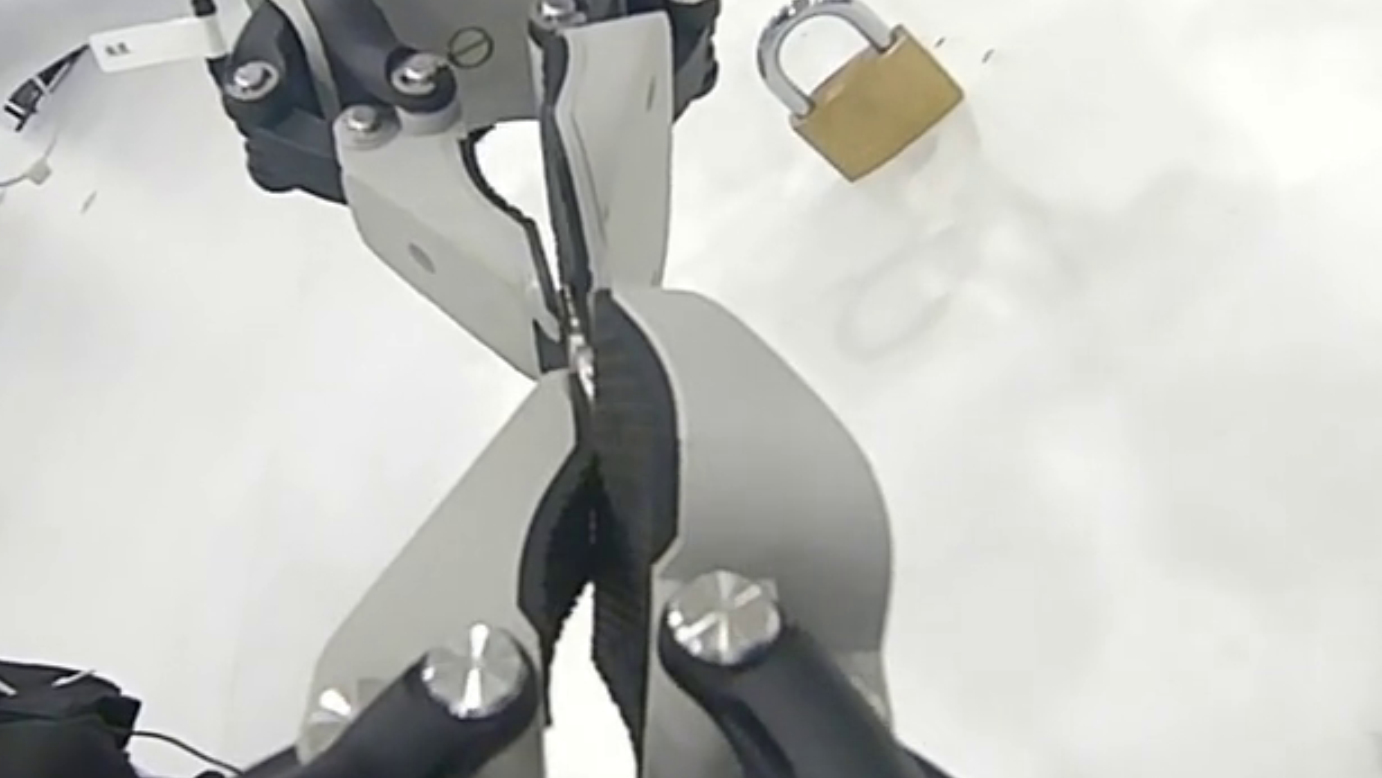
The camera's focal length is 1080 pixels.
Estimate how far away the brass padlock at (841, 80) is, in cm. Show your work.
Actual size ≈ 4.3 cm
Edges: (791, 124), (902, 29)
Size in the image = √((902 − 791)² + (124 − 29)²) = 146 px
Distance from the camera = focal length × actual size ÷ size in the image = 1080 × 4.3 ÷ 146 = 31.8 cm
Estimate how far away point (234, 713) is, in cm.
225.2
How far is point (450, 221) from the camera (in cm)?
16.2
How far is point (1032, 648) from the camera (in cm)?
23.4
